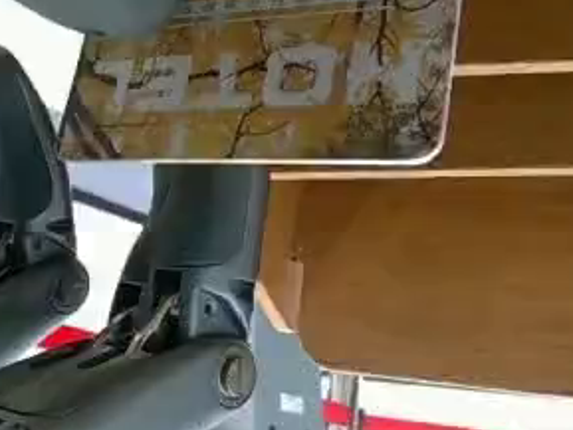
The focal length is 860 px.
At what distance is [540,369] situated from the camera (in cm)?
20.3

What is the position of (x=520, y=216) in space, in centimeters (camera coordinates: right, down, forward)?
(5.5, 0.0, 21.5)

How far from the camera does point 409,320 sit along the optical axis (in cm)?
21.8

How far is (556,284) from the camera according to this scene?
20.7 centimetres

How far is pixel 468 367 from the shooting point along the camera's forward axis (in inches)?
8.27

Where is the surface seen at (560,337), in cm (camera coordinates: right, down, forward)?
(6.0, 2.7, 20.3)

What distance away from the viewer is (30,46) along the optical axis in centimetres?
36.5

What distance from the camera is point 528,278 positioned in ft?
0.69

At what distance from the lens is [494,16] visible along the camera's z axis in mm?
146

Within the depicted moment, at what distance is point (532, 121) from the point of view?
0.16 metres

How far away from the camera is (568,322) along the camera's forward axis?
20.3cm
